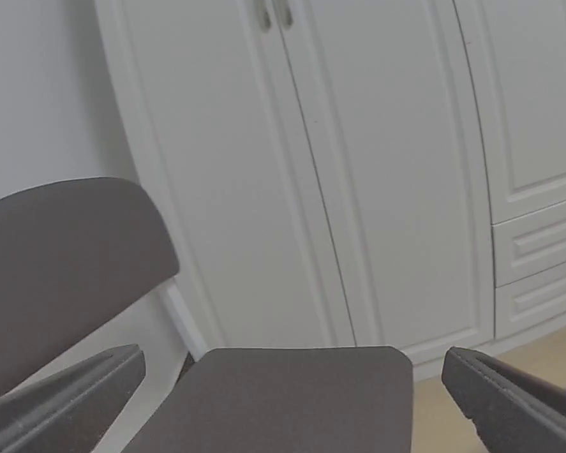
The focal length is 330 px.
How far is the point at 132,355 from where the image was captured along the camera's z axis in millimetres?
91

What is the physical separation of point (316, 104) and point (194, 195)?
33.4 cm

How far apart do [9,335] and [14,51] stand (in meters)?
0.69

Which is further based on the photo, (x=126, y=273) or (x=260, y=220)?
(x=260, y=220)

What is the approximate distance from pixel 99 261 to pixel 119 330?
18.22 inches

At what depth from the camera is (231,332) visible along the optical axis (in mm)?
844

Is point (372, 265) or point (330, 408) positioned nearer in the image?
point (330, 408)

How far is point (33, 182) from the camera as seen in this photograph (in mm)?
644

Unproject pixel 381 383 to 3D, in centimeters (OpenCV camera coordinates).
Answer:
(13.3, 21.7, 42.5)

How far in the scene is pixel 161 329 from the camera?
97.6 cm

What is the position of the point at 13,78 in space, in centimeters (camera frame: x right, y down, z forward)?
(-63.5, -32.6, 59.0)

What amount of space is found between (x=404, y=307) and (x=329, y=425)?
505 millimetres

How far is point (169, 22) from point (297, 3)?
0.28m

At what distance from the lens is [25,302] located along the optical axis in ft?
1.07

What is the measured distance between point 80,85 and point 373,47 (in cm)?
83.0

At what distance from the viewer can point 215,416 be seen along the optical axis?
1.432 ft

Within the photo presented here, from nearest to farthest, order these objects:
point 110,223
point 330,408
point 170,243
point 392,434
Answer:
point 392,434 < point 330,408 < point 110,223 < point 170,243

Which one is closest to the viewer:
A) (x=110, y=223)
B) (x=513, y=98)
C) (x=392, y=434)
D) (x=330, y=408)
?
(x=392, y=434)

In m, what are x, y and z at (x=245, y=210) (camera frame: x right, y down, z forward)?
(-0.083, -0.035, 0.739)

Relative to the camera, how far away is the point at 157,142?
2.276 feet

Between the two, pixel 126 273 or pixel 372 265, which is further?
pixel 372 265

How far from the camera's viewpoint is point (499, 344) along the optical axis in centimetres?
86.5

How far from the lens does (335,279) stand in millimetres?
790
